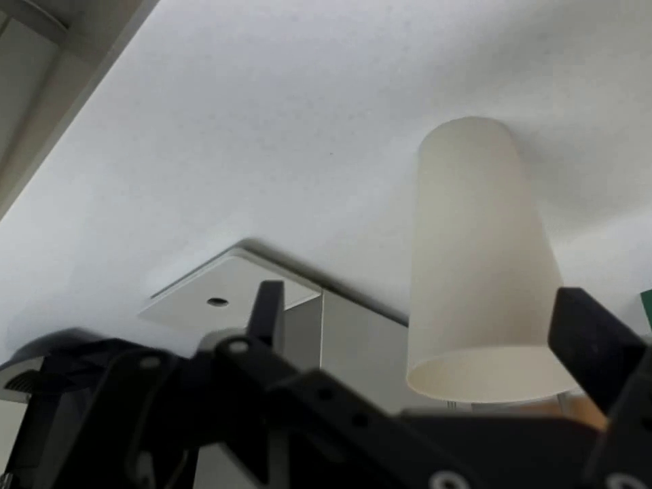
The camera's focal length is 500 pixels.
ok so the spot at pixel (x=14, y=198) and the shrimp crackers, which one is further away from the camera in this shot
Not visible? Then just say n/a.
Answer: n/a
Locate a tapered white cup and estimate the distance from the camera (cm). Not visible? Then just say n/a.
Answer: (x=481, y=251), 23.7 cm
